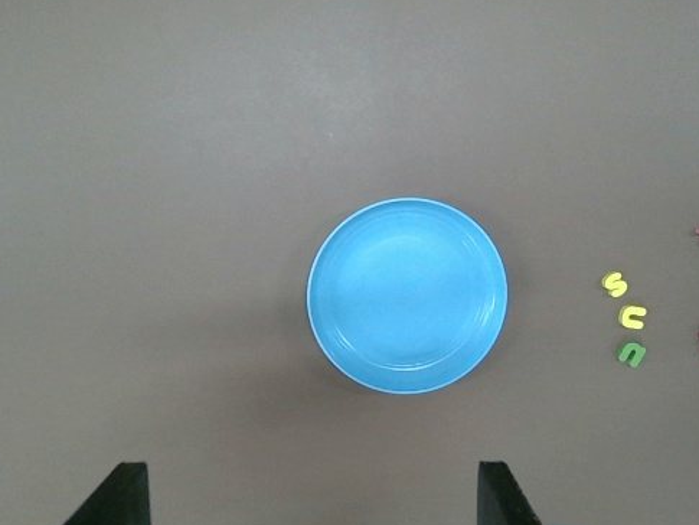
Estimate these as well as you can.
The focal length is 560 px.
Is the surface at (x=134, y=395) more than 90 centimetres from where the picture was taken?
No
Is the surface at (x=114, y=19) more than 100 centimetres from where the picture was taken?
No
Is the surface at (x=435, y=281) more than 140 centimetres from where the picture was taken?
No
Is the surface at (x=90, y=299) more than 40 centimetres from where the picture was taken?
Yes
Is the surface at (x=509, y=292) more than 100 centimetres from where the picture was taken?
No
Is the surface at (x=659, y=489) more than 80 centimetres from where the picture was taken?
No
